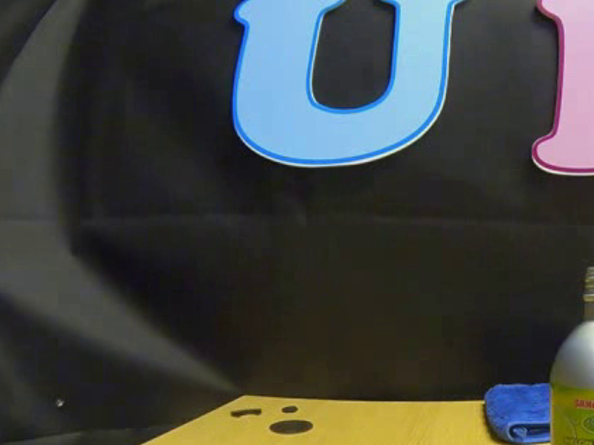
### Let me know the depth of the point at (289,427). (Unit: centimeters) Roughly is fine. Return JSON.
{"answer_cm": 50}

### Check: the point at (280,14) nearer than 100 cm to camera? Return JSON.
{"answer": true}

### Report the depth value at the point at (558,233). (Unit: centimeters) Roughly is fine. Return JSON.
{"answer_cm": 49}

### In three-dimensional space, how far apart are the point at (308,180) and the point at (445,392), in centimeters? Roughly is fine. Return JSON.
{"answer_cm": 36}

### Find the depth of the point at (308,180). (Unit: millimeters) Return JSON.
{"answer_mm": 594}

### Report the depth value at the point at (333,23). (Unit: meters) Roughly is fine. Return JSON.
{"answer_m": 0.59}

